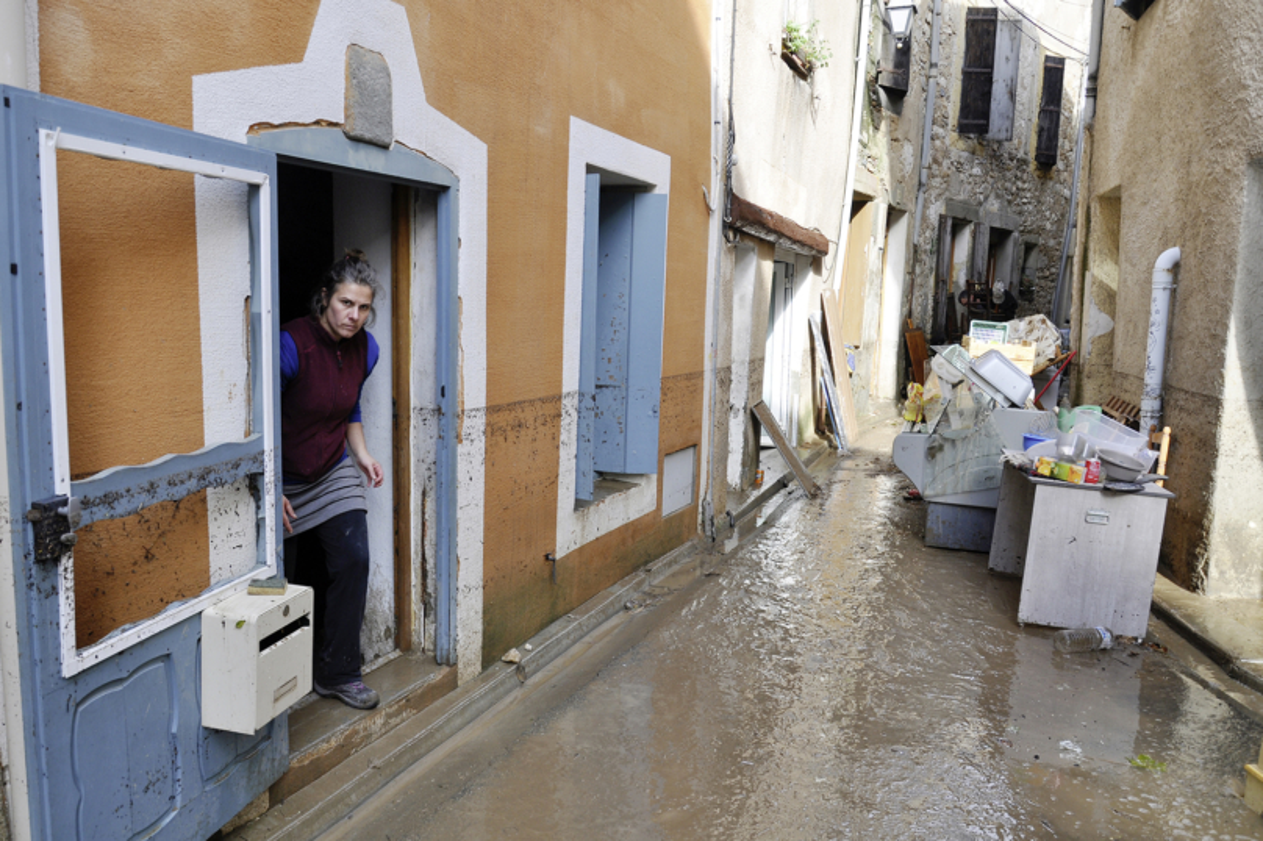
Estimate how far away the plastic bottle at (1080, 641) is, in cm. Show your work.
Edges: (1053, 642), (1113, 638)
True size ≈ 33.4 cm
Apparent size = √((1113 - 1053)² + (642 - 638)²) = 60 px
Focal length ≈ 920 px
Distance from the camera = focal length · true size / apparent size = 920 · 33.4 / 60 = 512.1 cm
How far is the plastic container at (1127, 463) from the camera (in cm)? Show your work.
Edges: (1097, 455), (1156, 458)
True size ≈ 33.1 cm
Apparent size = √((1156 - 1097)² + (458 - 455)²) = 59 px
Distance from the camera = focal length · true size / apparent size = 920 · 33.1 / 59 = 516.1 cm
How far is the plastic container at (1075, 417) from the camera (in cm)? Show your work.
Edges: (1057, 419), (1100, 415)
True size ≈ 27.8 cm
Apparent size = √((1100 - 1057)² + (419 - 415)²) = 43 px
Distance from the camera = focal length · true size / apparent size = 920 · 27.8 / 43 = 594.8 cm
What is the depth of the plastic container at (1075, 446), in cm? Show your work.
Edges: (1056, 448), (1094, 448)
True size ≈ 22.3 cm
Apparent size = 1094 - 1056 = 38 px
Distance from the camera = focal length · true size / apparent size = 920 · 22.3 / 38 = 539.9 cm
